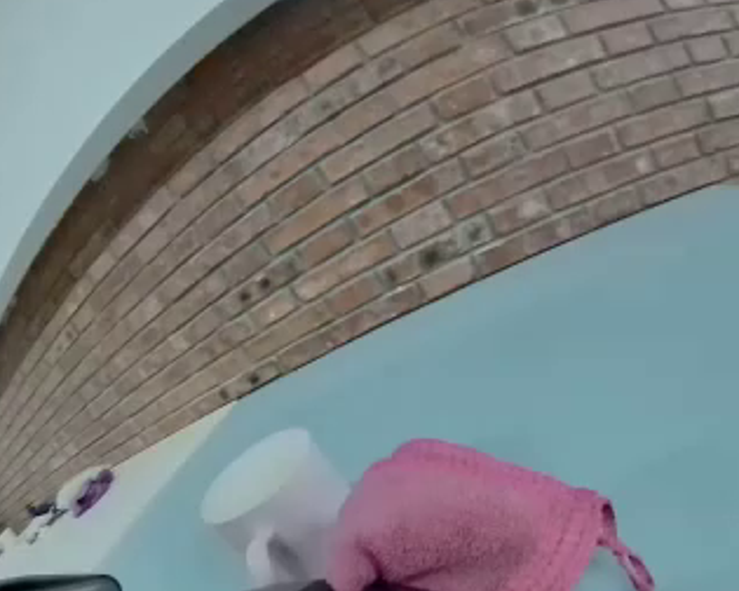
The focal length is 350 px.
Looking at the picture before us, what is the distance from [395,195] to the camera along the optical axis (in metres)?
0.676

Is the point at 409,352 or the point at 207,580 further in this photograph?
the point at 409,352

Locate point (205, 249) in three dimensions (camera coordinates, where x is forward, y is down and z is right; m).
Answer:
(0.751, -0.112, -0.350)

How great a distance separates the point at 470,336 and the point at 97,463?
133.4 centimetres

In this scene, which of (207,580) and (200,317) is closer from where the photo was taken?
(207,580)

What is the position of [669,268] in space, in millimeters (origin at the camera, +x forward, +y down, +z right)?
(349, -53, 335)

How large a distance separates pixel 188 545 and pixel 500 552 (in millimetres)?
363

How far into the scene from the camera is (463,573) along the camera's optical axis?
0.078 m

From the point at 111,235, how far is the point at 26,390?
805 millimetres

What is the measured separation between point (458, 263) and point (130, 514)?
2.465ft

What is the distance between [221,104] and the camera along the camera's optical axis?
0.682m

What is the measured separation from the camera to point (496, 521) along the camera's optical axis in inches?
3.24

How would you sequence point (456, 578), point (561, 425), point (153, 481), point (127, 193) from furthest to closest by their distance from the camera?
point (127, 193), point (153, 481), point (561, 425), point (456, 578)

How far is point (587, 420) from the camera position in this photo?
204mm

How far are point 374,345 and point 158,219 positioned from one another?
563 millimetres

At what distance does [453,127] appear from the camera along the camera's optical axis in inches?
24.97

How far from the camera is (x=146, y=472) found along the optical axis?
638mm

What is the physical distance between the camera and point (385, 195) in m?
0.679

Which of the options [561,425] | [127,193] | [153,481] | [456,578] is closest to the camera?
[456,578]

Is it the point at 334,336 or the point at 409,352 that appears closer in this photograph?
the point at 409,352

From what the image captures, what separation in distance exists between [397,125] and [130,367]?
0.872 m

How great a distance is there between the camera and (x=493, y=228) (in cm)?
65.9

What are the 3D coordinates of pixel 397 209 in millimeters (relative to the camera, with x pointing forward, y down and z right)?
(681, -159, 52)
